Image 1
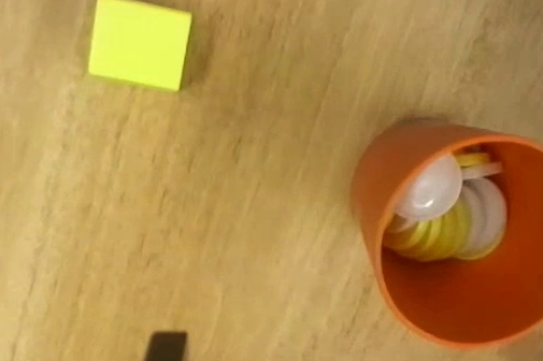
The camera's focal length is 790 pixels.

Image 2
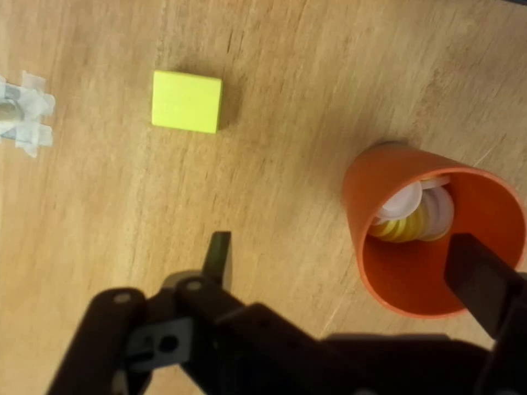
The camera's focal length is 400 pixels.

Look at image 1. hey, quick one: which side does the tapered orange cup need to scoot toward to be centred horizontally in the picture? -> Left
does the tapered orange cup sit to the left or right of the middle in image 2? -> Right
